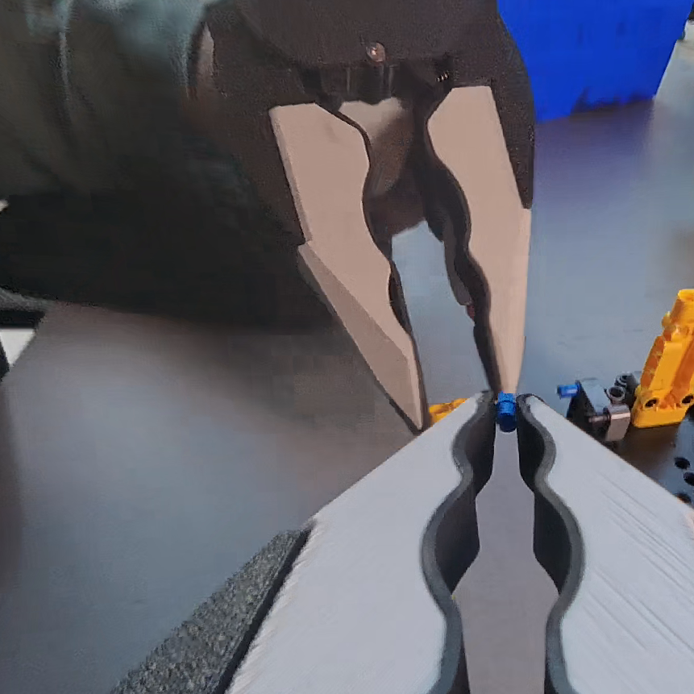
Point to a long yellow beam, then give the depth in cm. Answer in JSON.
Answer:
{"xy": [684, 356], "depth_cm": 21.7}

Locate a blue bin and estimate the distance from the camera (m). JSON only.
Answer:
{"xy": [575, 19], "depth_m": 0.485}

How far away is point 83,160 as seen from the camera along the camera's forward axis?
1.195 feet

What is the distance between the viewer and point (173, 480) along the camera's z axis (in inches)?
10.05

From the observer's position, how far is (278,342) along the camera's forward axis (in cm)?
31.9

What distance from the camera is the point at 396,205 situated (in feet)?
0.886

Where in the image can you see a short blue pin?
(504,412)

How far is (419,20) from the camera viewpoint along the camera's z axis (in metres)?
0.221

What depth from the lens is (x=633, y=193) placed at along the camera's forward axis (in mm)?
448

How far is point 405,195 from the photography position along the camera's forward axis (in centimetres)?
26.7
